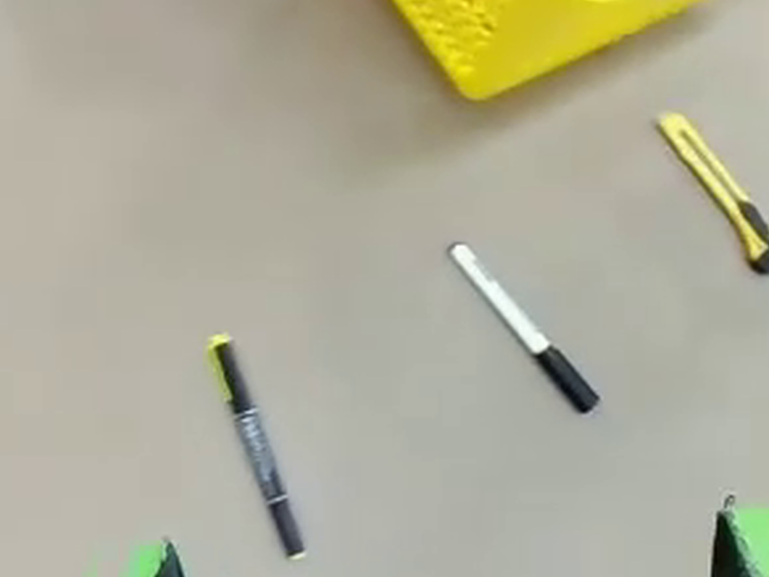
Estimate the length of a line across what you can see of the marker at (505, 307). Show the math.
Physical span ≈ 13.7 cm
Edge pixels: (452, 245), (591, 407)
Span in pixels = √((591 - 452)² + (407 - 245)²) = 213 px
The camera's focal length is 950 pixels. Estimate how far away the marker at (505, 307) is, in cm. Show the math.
Depth = focal length · physical span / span in pixels = 950 · 13.7 / 213 = 61.1 cm
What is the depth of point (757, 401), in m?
0.65
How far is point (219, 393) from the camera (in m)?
0.54
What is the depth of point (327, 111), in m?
0.62
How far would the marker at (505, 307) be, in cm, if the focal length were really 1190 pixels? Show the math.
Depth = focal length · physical span / span in pixels = 1190 · 13.7 / 213 = 76.5 cm
